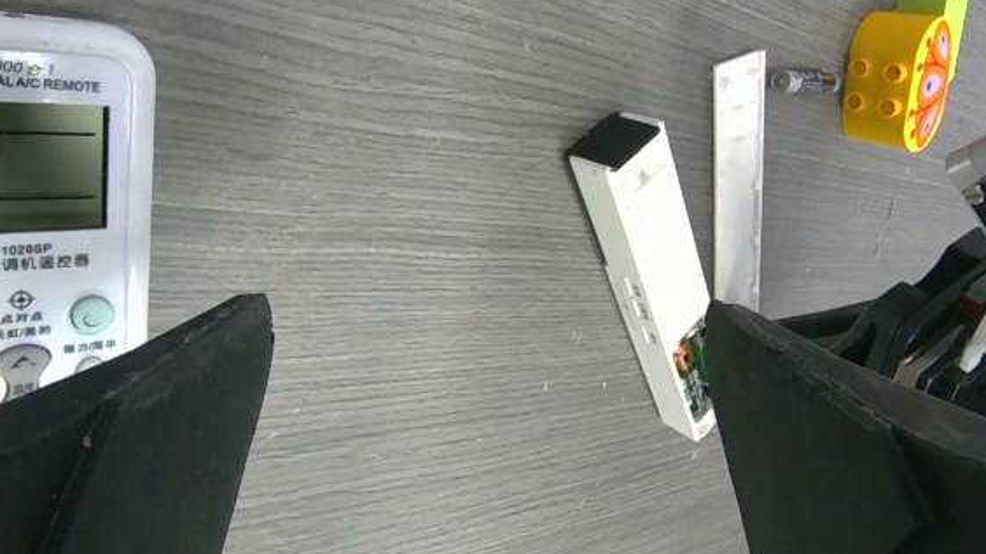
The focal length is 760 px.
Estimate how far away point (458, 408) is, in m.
0.261
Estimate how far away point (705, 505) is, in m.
0.393
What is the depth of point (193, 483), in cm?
11.1
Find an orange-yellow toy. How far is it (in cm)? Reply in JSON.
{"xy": [908, 39], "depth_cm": 33.9}
